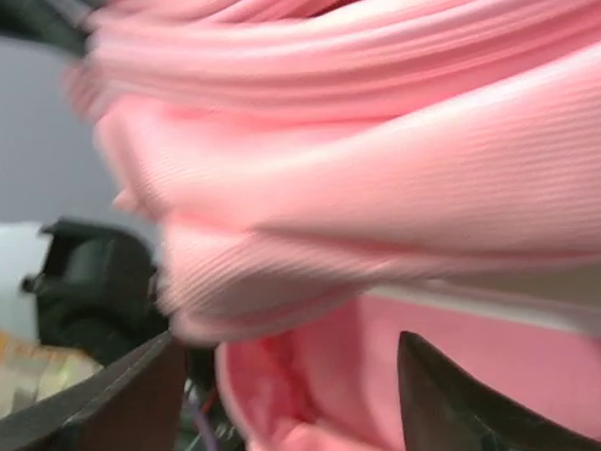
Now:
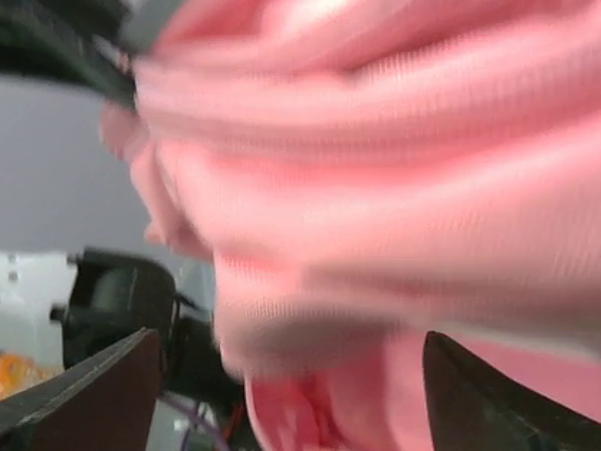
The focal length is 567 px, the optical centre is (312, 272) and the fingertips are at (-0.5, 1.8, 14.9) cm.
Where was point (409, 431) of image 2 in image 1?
[384, 402]
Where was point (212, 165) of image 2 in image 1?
[168, 119]
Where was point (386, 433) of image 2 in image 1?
[361, 404]
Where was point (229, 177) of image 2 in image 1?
[184, 131]
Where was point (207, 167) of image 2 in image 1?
[164, 121]
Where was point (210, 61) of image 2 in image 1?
[167, 9]
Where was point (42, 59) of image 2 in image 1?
out of view
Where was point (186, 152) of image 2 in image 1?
[143, 107]
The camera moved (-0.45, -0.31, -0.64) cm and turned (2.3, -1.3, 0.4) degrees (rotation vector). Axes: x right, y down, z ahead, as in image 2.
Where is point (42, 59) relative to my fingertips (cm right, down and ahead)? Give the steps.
In image 1: out of view, so can't triangulate
Depth ≈ 18.0 cm
Right of the camera ≈ -8.7 cm
Down from the camera ≈ -6.9 cm
Offset = (right, down, depth) - fingertips = (-8.7, -6.9, 18.0) - (-0.5, 1.8, 14.9) = (-8.2, -8.7, 3.1) cm
Between the fingers? no
